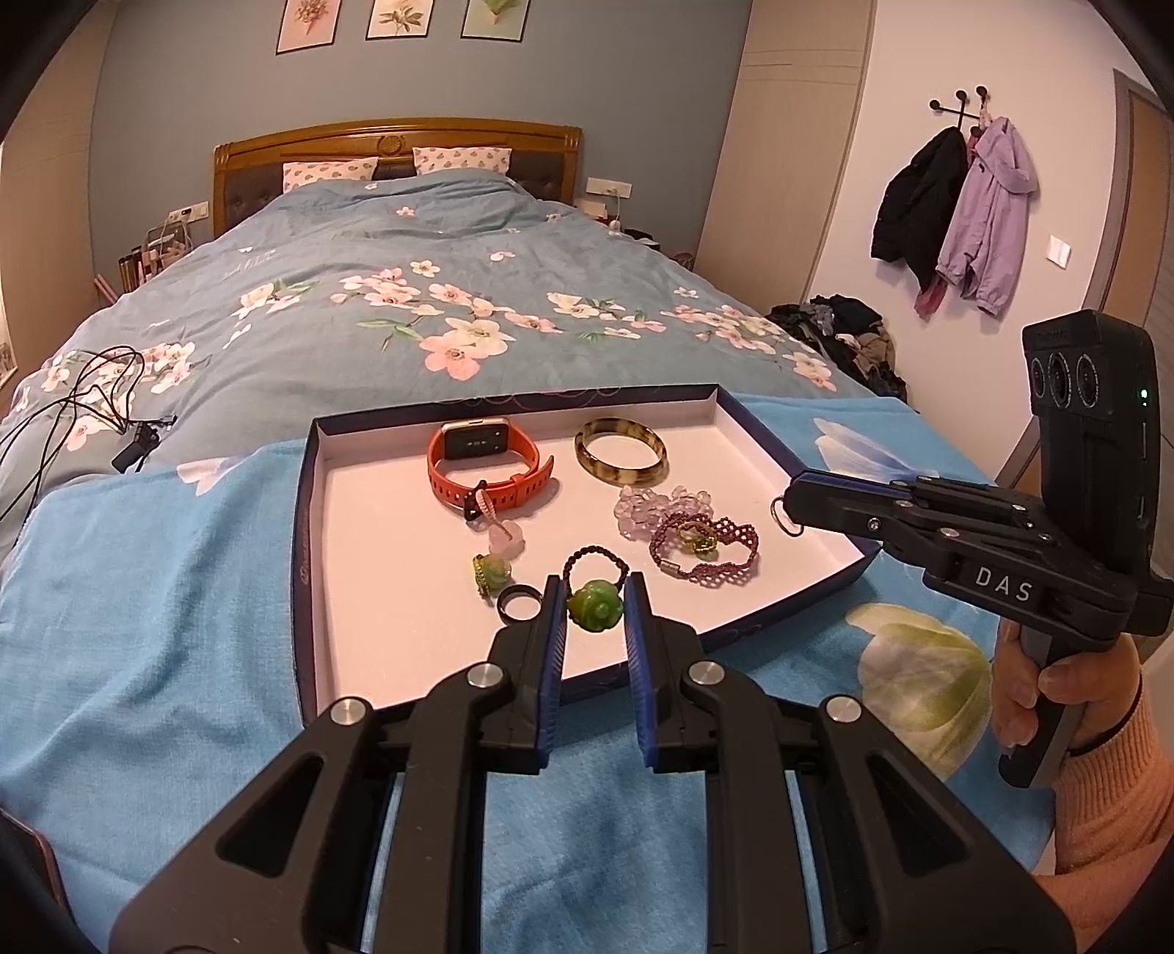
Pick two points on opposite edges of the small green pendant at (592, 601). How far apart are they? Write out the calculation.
Real size: about 1.4 cm
Edges: (582, 586), (610, 628)
Size in pixels = sqrt((610 - 582)^2 + (628 - 586)^2) = 50 px
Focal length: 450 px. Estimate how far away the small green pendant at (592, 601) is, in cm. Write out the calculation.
Depth = focal length * real size / size in pixels = 450 * 1.4 / 50 = 12.6 cm
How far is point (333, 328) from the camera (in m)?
0.462
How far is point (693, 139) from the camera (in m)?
1.979
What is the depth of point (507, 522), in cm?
22.6
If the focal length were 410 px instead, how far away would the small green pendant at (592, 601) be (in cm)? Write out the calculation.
Depth = focal length * real size / size in pixels = 410 * 1.4 / 50 = 11.5 cm
